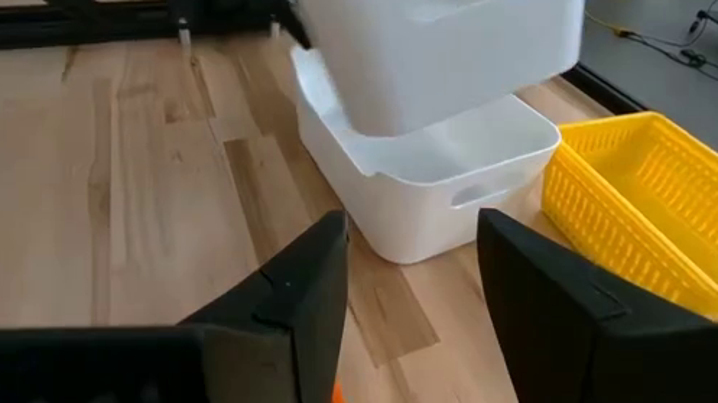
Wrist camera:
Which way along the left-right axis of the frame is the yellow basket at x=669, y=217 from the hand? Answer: right
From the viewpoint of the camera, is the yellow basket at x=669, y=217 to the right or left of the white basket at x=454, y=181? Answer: right
